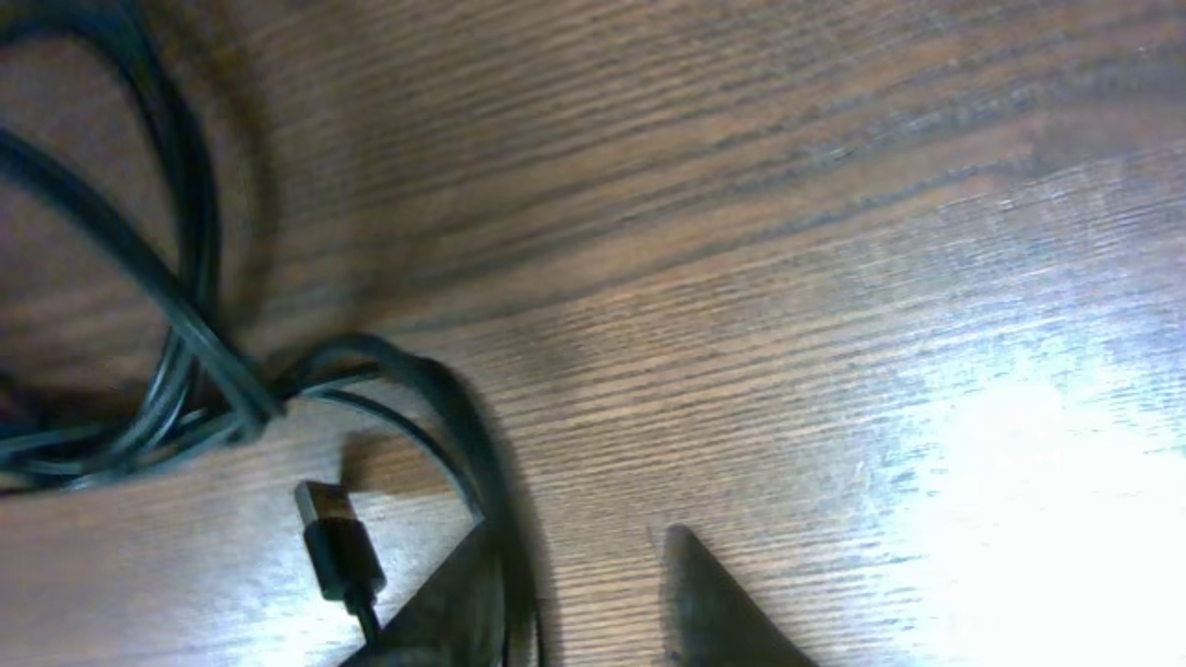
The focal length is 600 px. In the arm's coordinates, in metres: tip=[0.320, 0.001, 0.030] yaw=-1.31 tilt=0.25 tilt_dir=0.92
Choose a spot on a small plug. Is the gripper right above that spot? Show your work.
Small plug: at (353, 580)
Where the gripper would land: (615, 449)
Gap right in the image ~ -0.061 m
Gap up in the image ~ -0.033 m
Image right, in the arm's axes = (cos(yaw), sin(yaw)) = (cos(-1.31), sin(-1.31)) = (0.258, -0.966)
Image up, in the arm's axes = (-sin(yaw), cos(yaw)) = (0.966, 0.258)
Move = gap right * image right + gap up * image up = -0.061 * (0.258, -0.966) + (-0.033) * (0.966, 0.258) = (-0.048, 0.050) m
Target = tip + move = (0.320, 0.001) + (-0.048, 0.050) = (0.272, 0.051) m
Length of the move = sqrt((-0.048)**2 + 0.050**2) = 0.069 m
Lined up (within 0.02 m)? 0.069 >= 0.02, so no
